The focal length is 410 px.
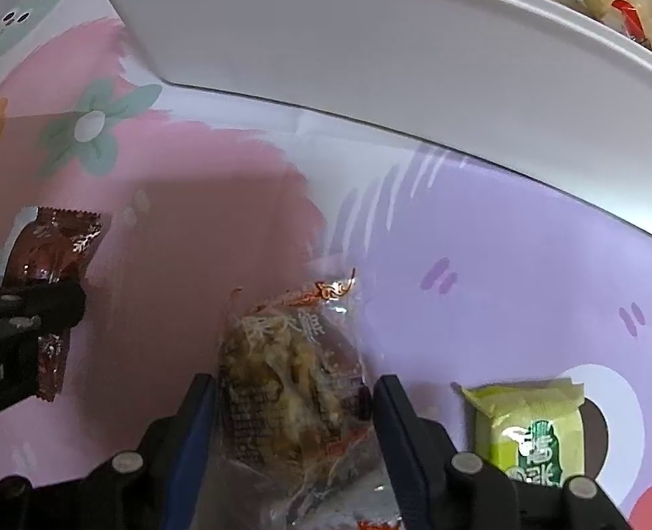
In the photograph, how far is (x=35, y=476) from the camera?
124 millimetres

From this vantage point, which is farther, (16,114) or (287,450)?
(16,114)

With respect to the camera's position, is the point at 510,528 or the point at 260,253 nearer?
the point at 510,528

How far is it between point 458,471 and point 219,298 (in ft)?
0.35

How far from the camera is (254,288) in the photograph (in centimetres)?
15.1

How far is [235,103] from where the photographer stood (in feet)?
0.60

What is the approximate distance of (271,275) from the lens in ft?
0.50

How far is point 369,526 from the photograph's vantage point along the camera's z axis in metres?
0.10

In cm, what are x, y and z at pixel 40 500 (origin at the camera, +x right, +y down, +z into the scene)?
(-5.6, 4.7, 5.6)

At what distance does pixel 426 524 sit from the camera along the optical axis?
0.06 m

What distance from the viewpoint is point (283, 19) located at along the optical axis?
0.12 metres

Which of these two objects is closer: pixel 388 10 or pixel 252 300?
pixel 388 10

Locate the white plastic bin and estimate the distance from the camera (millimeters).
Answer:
(462, 73), 122 millimeters

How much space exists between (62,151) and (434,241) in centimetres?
19.2

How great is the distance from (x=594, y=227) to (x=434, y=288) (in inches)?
3.35

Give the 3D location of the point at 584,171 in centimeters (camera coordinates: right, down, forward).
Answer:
(10.6, -3.8, 13.9)

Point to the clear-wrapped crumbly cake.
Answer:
[295, 386]

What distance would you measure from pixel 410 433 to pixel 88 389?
0.415 ft

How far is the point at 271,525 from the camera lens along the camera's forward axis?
101mm
